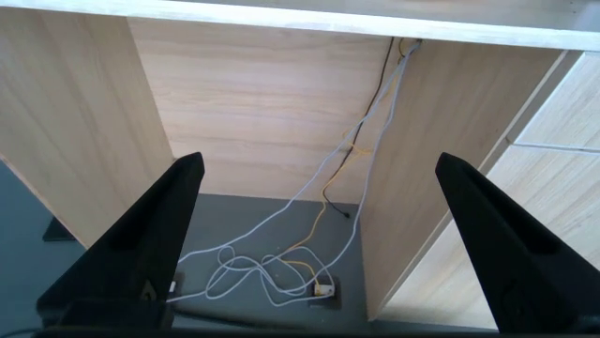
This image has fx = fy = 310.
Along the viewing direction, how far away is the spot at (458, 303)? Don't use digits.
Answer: eighty-two centimetres
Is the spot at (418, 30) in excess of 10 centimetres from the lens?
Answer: yes
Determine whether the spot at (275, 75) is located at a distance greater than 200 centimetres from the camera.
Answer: no
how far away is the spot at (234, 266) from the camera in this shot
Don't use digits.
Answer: one hundred twelve centimetres
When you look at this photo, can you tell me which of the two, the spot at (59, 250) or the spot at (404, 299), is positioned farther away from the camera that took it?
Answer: the spot at (59, 250)
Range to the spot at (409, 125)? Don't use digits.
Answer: seventy-seven centimetres
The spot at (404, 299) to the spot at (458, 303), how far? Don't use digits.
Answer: fourteen centimetres
